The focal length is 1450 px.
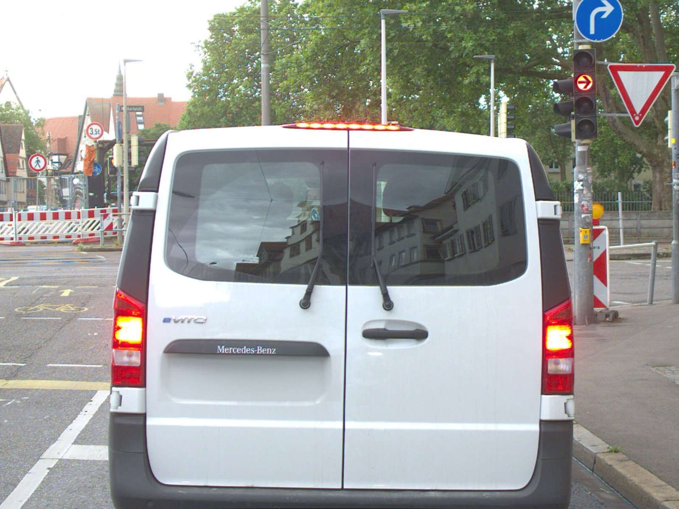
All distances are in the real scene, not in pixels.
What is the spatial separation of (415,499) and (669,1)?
130 ft

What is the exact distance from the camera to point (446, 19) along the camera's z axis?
139ft

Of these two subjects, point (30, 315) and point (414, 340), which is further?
point (30, 315)

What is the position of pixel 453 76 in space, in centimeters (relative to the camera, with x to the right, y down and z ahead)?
(395, -613, 5031)

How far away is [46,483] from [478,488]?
340cm

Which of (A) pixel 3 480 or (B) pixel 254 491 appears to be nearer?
(B) pixel 254 491

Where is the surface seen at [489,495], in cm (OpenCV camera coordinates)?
(57, 90, 551)

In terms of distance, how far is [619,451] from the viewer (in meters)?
8.90

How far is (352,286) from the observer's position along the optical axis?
5.42 metres

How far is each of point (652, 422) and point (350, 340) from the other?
5101 millimetres

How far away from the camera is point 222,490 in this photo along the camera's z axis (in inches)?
215

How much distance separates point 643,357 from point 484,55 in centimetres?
2791

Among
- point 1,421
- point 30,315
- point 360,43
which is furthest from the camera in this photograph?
point 360,43

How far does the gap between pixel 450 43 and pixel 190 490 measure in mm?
46793

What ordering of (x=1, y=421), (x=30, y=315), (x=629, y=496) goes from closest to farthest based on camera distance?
(x=629, y=496)
(x=1, y=421)
(x=30, y=315)

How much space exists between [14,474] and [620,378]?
5.96 metres

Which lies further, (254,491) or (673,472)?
(673,472)

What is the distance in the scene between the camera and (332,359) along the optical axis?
17.8 feet

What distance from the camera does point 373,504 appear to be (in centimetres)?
543

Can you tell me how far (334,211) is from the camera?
5508 millimetres

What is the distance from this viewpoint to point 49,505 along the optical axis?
7.62m

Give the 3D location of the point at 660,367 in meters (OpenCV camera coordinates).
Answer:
(2.99, 1.04, 13.57)

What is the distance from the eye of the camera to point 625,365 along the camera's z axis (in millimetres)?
13698
